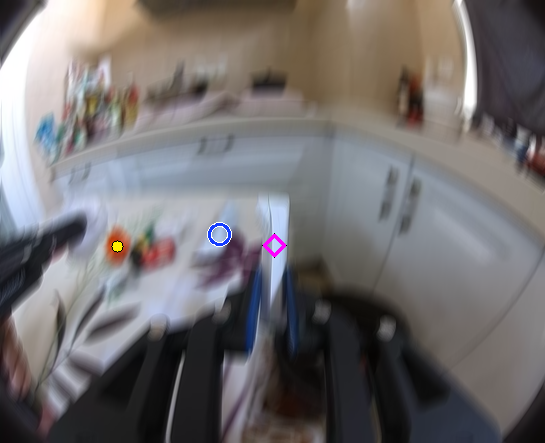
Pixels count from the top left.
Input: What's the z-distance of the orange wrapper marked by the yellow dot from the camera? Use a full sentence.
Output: Judging by eye, the orange wrapper marked by the yellow dot is 25.3cm from the camera.
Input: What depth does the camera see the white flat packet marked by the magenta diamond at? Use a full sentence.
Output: Measured from the camera, the white flat packet marked by the magenta diamond is 12.8cm away.
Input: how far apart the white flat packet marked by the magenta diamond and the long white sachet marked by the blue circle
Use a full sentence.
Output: Measured point to point, the white flat packet marked by the magenta diamond and the long white sachet marked by the blue circle are 17.1cm apart.
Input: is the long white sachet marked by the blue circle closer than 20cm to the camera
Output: no
